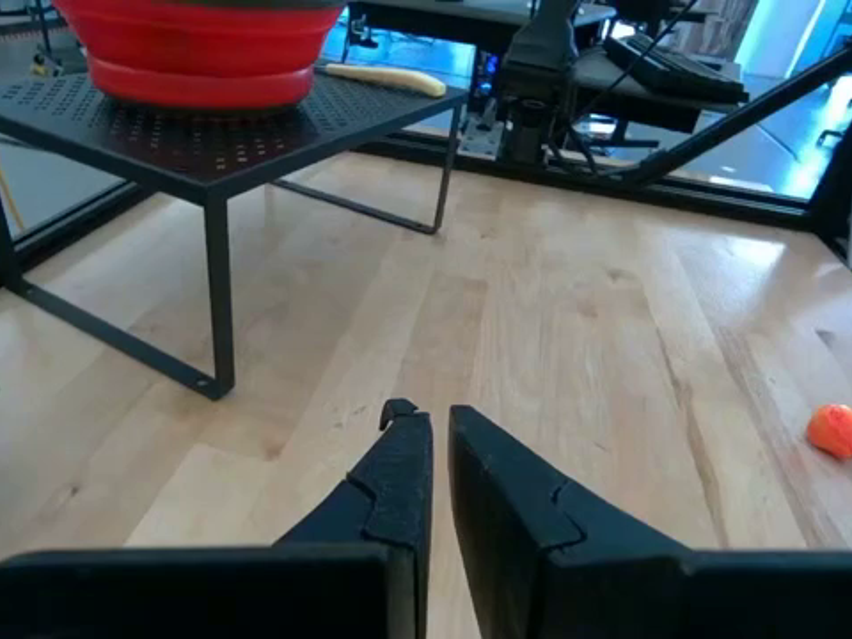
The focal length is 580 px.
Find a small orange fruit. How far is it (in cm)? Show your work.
Pixel: (836, 428)
Edges: (838, 460), (846, 405)
Size in pixels = √((846 − 838)² + (460 − 405)²) = 56 px
True size ≈ 3.5 cm
Distance from the camera = focal length × true size ÷ size in pixels = 580 × 3.5 ÷ 56 = 36.2 cm
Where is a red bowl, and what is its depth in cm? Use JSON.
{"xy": [203, 43], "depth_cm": 30.4}
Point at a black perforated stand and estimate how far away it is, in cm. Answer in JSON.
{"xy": [210, 132], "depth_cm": 33.6}
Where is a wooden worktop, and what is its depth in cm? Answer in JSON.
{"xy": [611, 338], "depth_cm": 44.8}
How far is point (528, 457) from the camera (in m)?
0.082
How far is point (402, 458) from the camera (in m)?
0.081
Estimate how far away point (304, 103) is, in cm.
40.6
